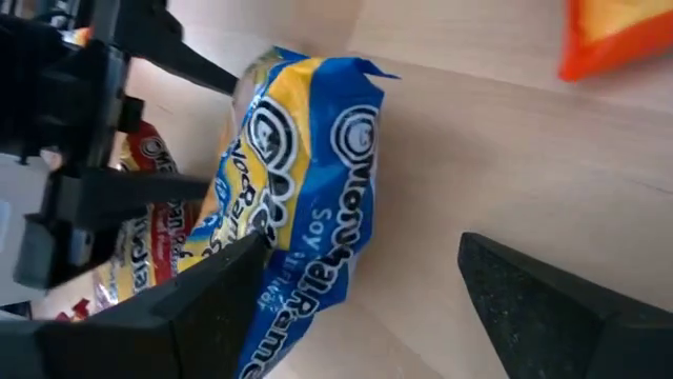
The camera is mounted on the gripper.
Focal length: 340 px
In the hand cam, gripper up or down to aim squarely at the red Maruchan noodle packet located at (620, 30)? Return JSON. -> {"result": "up"}
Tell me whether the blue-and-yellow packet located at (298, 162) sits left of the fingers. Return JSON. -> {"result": true}
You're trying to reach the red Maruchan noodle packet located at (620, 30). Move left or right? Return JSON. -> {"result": "right"}
